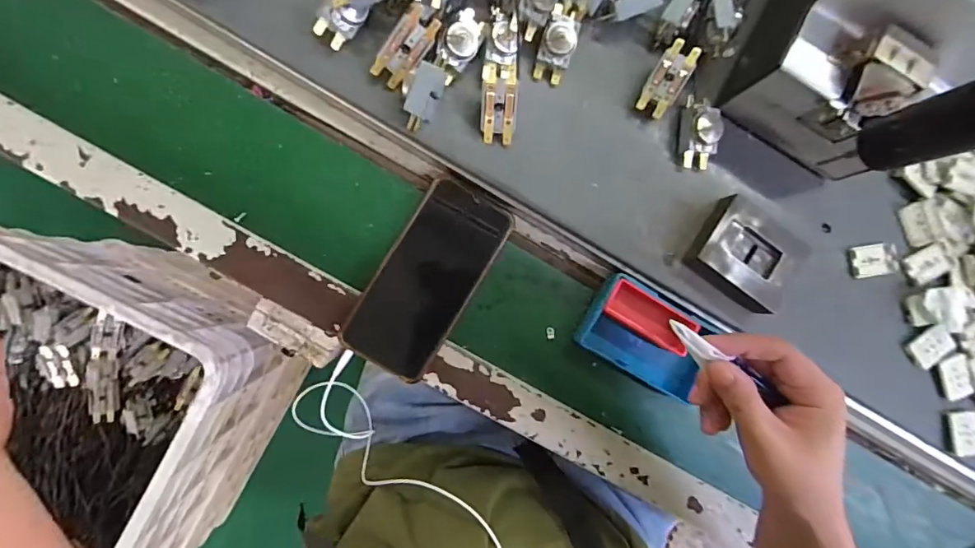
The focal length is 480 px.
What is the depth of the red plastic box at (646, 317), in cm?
42.1
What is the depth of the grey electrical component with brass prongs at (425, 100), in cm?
36.0
